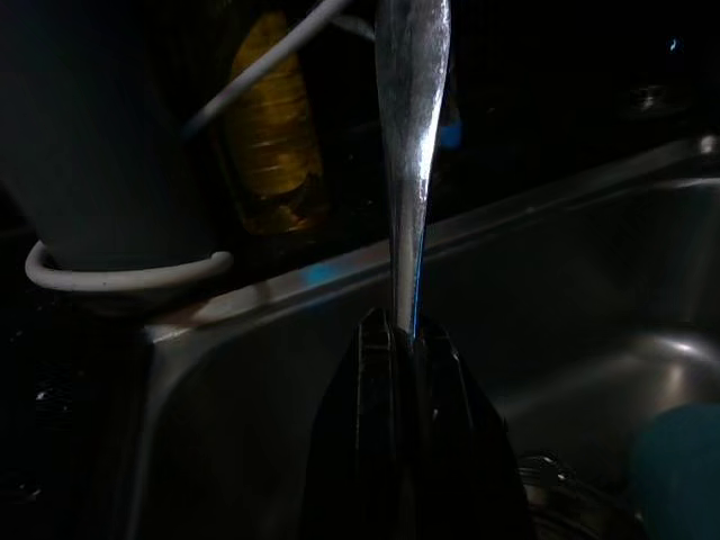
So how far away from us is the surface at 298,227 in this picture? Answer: Approximately 37.4 cm.
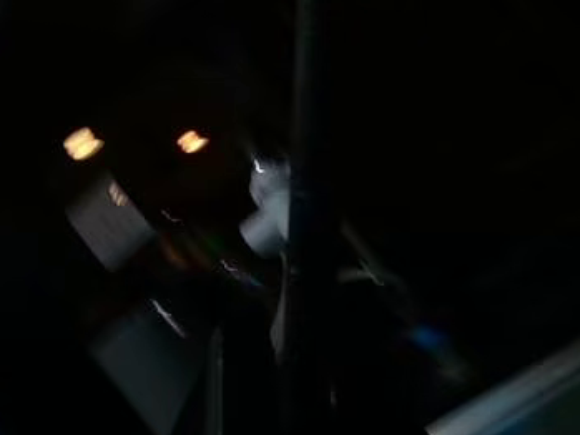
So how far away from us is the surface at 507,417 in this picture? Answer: Approximately 56.4 cm.
